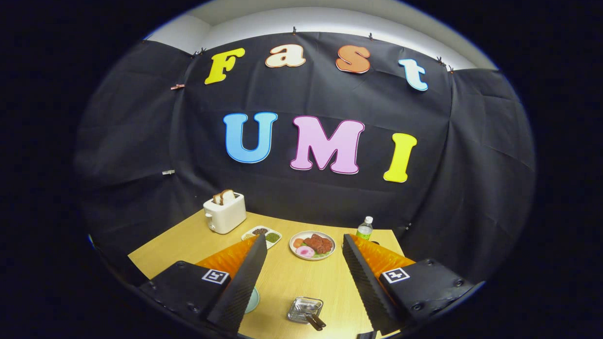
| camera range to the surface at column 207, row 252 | 506 mm |
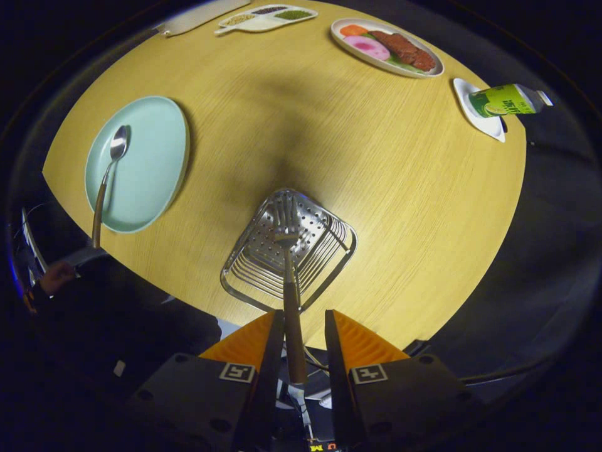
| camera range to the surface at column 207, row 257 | 244 mm |
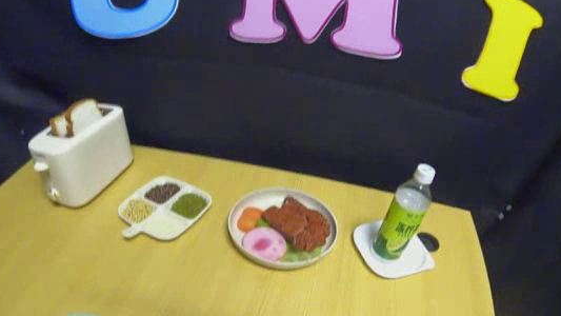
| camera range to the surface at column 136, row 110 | 859 mm |
